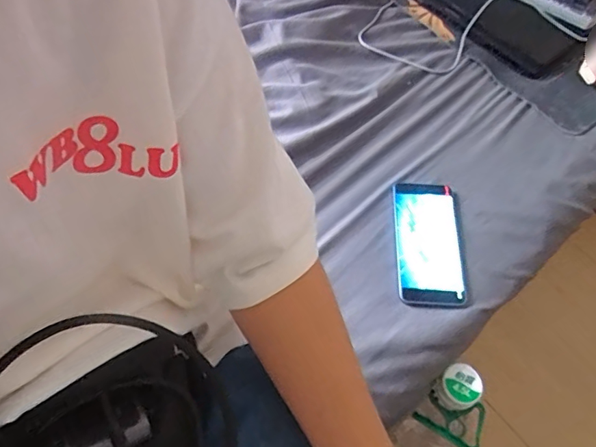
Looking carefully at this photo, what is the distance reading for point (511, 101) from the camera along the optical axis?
2.471 feet

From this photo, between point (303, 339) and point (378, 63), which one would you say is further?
point (378, 63)

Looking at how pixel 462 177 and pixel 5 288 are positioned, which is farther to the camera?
pixel 462 177

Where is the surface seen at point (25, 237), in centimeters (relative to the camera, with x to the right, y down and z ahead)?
(-12.9, 0.7, 23.1)

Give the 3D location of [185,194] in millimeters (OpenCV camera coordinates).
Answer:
(-64, -17, 278)

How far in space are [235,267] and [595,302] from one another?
0.937 metres

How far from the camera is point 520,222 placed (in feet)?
2.122

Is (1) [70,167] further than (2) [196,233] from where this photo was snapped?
No

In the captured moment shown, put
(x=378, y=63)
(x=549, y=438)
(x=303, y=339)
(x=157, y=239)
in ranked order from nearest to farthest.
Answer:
1. (x=157, y=239)
2. (x=303, y=339)
3. (x=378, y=63)
4. (x=549, y=438)

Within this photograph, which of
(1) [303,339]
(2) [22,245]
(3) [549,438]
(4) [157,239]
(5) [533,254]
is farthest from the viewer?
(3) [549,438]

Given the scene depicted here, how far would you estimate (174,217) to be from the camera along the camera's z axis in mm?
291

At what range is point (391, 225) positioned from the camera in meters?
0.627

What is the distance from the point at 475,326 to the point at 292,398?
0.307 metres

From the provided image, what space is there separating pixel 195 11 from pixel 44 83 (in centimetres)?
7.6

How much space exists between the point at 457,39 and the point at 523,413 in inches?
26.14

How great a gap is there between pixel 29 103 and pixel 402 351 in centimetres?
46.4

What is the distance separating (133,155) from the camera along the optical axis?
0.248 m

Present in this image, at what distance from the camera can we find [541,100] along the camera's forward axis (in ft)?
2.452

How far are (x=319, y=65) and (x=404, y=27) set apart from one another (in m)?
0.204

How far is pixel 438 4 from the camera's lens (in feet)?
2.764

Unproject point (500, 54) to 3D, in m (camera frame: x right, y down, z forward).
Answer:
(0.329, -0.275, 0.796)

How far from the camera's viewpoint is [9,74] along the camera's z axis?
0.180 metres

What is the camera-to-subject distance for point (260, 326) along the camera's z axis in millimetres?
351
